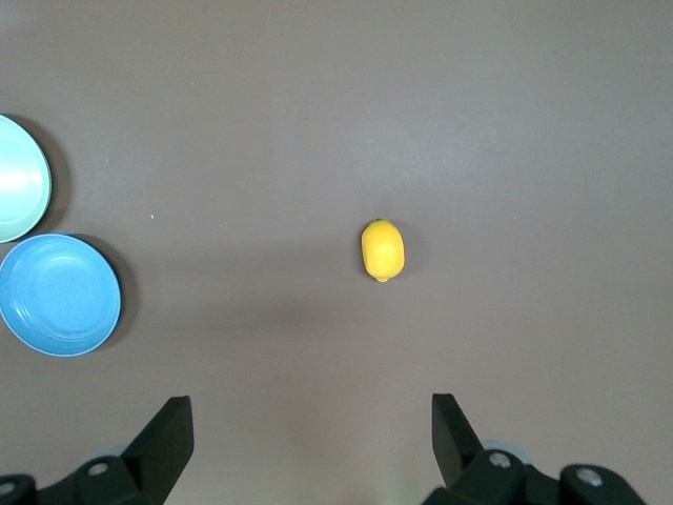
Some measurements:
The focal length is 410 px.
The approach depth from the fingertips to the lemon is about 41.1cm.
To aim the arm at the lemon, jog it 7.5cm right and 3.3cm up.
